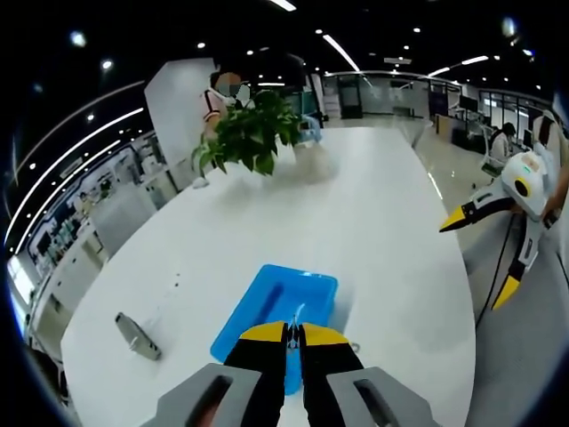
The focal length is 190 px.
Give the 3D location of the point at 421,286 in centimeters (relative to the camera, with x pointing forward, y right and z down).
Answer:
(25.1, 21.2, 9.4)

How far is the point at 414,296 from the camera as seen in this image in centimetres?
24.2

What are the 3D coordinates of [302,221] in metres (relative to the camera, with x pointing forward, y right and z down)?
(0.454, 0.020, -0.023)

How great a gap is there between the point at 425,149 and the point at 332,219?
13.758 ft

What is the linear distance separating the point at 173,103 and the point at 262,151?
10.010ft

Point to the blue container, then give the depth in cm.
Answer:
[266,306], 28.7 cm

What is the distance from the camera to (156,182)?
9.410 feet

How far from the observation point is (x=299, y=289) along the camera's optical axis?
0.29 metres

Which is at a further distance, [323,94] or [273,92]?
[323,94]

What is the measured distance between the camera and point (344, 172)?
0.63 meters

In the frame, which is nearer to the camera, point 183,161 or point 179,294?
point 179,294

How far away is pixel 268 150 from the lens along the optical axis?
1.760 feet

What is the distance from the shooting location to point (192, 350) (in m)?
0.24

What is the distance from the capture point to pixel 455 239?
297 mm

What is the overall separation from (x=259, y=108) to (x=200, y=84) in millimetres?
2856

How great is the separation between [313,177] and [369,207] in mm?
239

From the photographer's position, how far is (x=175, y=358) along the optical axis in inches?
8.71

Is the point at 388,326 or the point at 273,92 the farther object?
the point at 273,92
